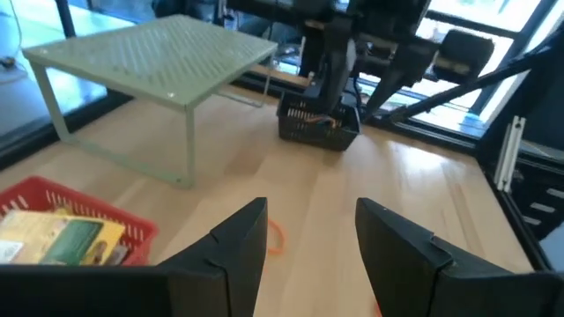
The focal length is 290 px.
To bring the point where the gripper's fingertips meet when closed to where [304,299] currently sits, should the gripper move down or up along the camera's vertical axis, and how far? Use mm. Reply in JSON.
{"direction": "down", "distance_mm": 128}

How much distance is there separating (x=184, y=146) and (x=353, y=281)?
1.064ft

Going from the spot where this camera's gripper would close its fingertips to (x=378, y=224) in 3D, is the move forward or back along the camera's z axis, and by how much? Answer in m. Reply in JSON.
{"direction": "back", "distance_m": 0.024}

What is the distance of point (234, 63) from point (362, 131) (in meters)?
0.331

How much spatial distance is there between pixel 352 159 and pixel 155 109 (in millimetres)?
381

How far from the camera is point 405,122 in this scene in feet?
2.146

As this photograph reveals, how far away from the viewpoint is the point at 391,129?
2.125 ft

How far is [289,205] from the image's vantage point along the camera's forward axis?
0.406 m

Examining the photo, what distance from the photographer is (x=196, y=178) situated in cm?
41.4

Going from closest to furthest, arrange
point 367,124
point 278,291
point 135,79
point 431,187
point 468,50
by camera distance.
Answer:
point 468,50 < point 278,291 < point 135,79 < point 431,187 < point 367,124

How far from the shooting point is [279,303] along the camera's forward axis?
0.293 meters

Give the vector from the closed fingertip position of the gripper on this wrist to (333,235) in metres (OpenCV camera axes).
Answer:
(0.055, 0.079, 0.269)

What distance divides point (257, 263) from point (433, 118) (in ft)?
2.371

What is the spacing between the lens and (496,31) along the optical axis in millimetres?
2875

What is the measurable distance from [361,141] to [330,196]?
203mm

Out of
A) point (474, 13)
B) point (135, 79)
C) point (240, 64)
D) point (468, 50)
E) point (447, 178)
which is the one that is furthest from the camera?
point (474, 13)

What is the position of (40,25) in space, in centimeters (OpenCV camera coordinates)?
(-235.0, -131.0, 271.6)

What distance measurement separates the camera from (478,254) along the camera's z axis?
40.2cm

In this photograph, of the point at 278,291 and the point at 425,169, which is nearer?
the point at 278,291

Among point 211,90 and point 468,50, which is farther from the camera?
point 211,90

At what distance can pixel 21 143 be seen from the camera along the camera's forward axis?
379 mm

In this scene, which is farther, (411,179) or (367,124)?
(367,124)

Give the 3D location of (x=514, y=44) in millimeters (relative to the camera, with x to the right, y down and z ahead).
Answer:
(2334, -1189, 2868)

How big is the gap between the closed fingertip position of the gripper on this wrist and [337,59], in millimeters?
214

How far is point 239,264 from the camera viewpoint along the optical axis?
0.066 metres

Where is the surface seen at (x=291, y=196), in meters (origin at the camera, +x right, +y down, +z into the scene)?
(0.010, 0.052, 0.422)

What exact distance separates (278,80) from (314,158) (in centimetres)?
29.1
